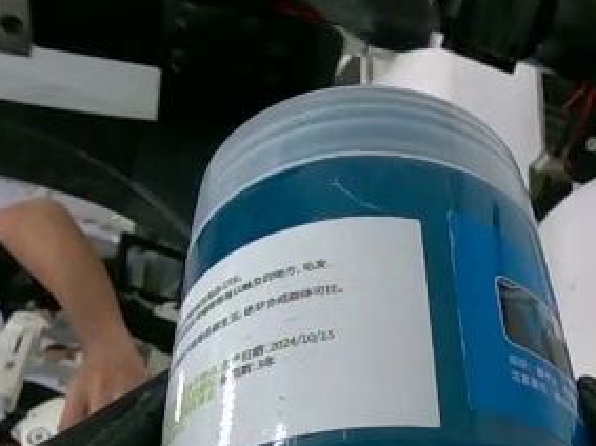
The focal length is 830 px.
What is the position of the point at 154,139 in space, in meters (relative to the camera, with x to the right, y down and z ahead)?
(-0.039, -0.023, 0.240)

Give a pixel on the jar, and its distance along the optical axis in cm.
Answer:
[375,398], 9.7 cm

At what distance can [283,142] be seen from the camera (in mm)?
135

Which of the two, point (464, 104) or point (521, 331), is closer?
point (521, 331)

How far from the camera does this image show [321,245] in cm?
11.5

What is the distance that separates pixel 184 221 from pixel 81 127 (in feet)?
0.14

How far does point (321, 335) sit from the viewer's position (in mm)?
104

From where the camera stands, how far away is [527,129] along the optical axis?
65.8 cm

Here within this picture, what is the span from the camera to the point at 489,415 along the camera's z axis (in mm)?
97

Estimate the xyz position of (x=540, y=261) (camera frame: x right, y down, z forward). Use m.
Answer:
(0.038, 0.006, 0.127)

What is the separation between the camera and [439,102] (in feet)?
0.47

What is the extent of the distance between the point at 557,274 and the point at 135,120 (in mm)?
400

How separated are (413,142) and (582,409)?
49 mm

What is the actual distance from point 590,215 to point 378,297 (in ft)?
1.56

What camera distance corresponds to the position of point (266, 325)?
0.11m

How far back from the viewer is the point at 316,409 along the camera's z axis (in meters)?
0.10
